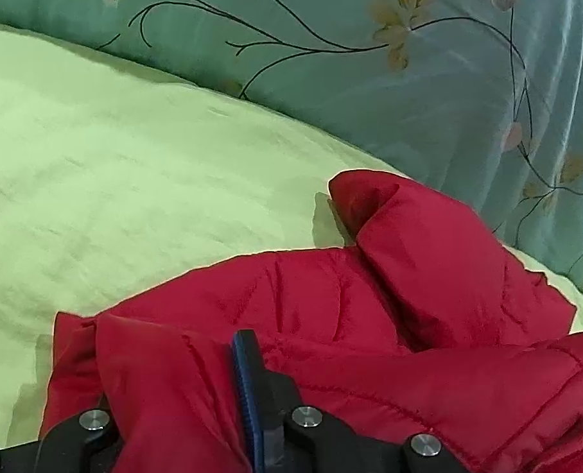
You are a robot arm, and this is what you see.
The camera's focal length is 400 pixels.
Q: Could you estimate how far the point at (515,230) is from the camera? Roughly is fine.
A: 15 in
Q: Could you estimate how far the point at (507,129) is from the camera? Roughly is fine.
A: 12 in
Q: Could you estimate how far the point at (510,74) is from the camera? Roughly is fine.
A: 10 in
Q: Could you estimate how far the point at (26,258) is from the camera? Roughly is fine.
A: 6 in
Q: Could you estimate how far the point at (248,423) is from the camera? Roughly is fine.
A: 3 in
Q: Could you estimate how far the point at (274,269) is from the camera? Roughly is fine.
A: 7 in
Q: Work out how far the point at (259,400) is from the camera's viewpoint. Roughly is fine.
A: 4 in
